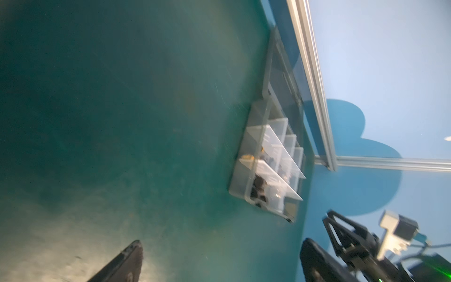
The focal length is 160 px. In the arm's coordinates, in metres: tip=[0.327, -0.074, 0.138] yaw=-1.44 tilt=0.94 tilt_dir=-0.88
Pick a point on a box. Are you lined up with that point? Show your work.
Box: pixel (240, 180)
Going straight down, the gripper lands at: (140, 193)
Offset right in the picture ≈ 0.157 m
Offset up in the picture ≈ -0.011 m, after correcting for the viewing angle (in raw pixels, the point is above the landing spot)
Picture right, in the arm's axes = (cos(yaw), sin(yaw)) = (cos(-1.44), sin(-1.44)) = (0.130, -0.991)
Picture up, in the arm's axes = (-sin(yaw), cos(yaw)) = (0.991, 0.130)
Move = offset right * picture right + offset up * picture up = 0.157 * (0.130, -0.991) + (-0.011) * (0.991, 0.130) = (0.010, -0.157) m
New position = tip + move = (0.327, -0.074) + (0.010, -0.157) = (0.337, -0.231) m
Length of the move = sqrt(0.010^2 + (-0.157)^2) = 0.157 m
Lined up (within 0.02 m)? 0.157 >= 0.02, so no
